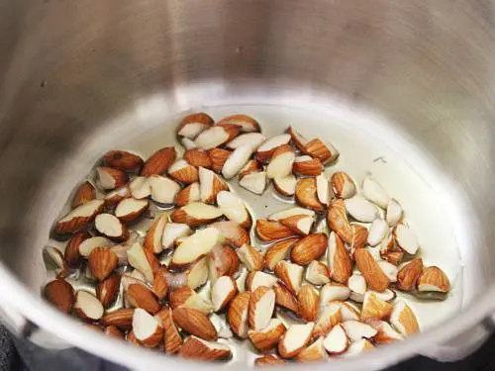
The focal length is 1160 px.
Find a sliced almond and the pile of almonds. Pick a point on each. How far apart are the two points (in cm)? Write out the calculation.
Sliced almond: pixel (339, 259), depth ≈ 45.5 cm
Pile of almonds: pixel (222, 258), depth ≈ 45.3 cm
Offset across the image ≈ 4.6 cm
Depth offset = 45.5 − 45.3 = 0.2 cm
Distance = √(offset across the image² + depth offset²) = √(4.6² + 0.2²) = 4.6 cm
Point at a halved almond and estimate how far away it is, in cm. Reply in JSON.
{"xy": [196, 214], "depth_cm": 46.8}
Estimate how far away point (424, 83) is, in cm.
50.8
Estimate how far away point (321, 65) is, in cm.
52.7
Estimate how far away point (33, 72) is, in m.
0.476
